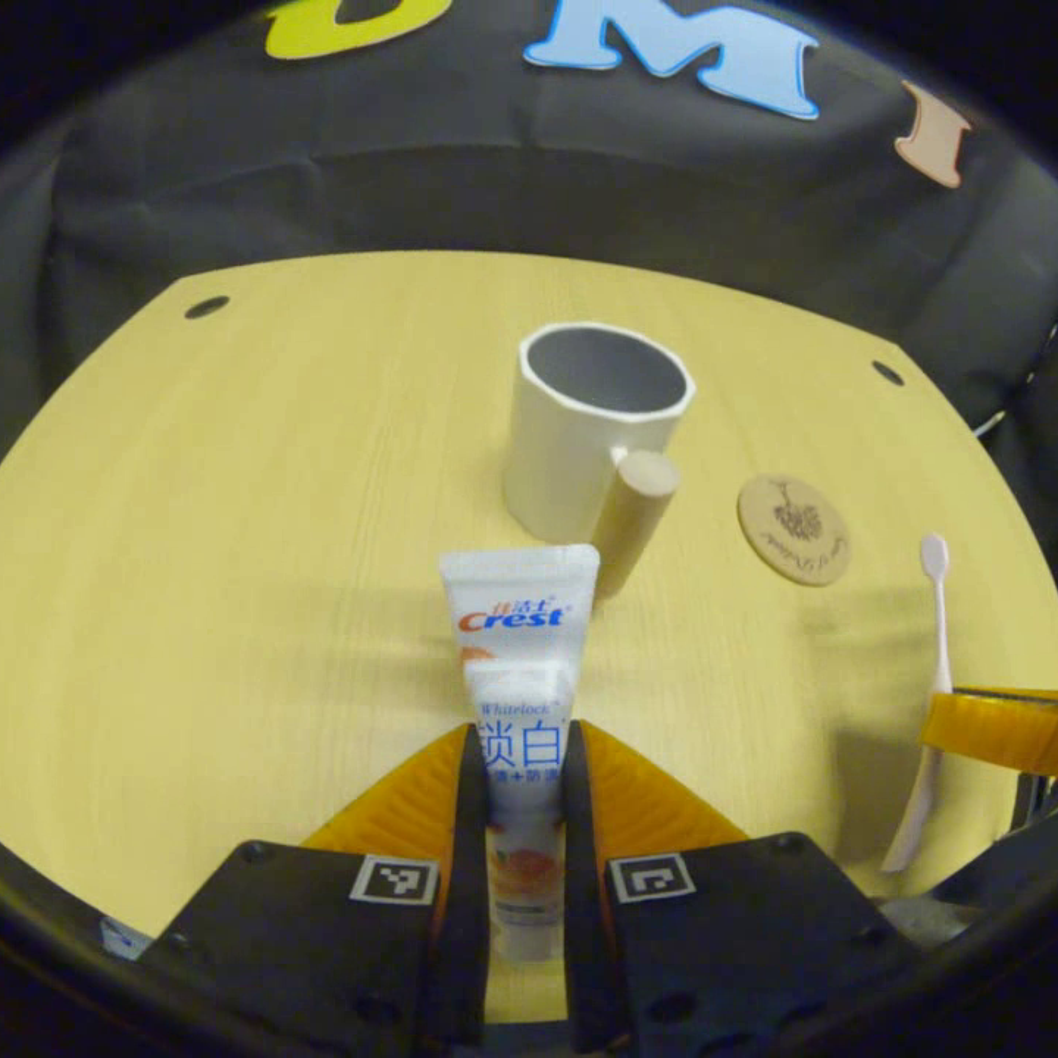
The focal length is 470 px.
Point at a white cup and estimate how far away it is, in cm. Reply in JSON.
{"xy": [603, 384], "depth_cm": 23.1}
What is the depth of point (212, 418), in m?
0.291
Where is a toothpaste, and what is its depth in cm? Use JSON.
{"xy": [517, 592], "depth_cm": 13.1}
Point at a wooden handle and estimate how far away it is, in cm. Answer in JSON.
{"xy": [642, 487], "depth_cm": 15.4}
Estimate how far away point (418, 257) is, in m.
0.495
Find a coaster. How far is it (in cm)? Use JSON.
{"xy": [792, 523], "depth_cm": 28.2}
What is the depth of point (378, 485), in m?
0.266
